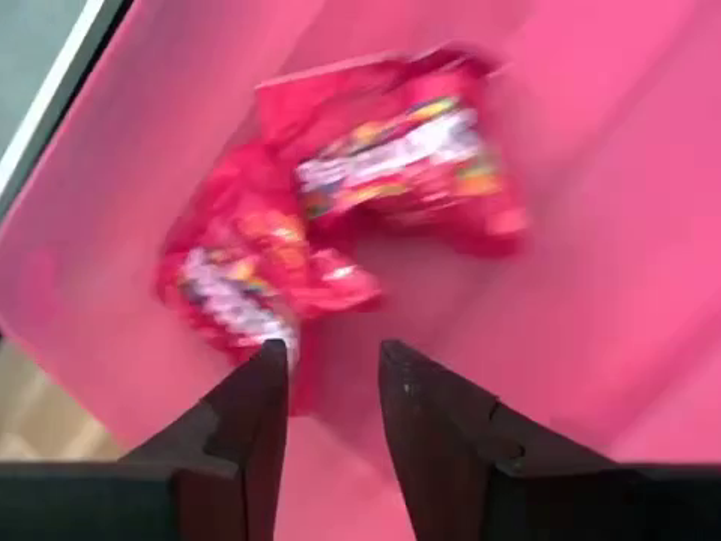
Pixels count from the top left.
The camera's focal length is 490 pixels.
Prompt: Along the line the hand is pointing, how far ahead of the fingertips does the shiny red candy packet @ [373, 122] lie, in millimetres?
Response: approximately 62 millimetres

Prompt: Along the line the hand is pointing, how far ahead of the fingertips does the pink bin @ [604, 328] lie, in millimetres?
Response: approximately 42 millimetres

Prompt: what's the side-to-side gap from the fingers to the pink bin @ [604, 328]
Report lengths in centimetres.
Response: 9.0 centimetres right

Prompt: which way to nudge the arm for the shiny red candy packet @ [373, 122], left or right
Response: right

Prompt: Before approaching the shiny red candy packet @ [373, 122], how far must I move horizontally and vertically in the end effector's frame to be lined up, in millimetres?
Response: 16 millimetres right / 48 millimetres up

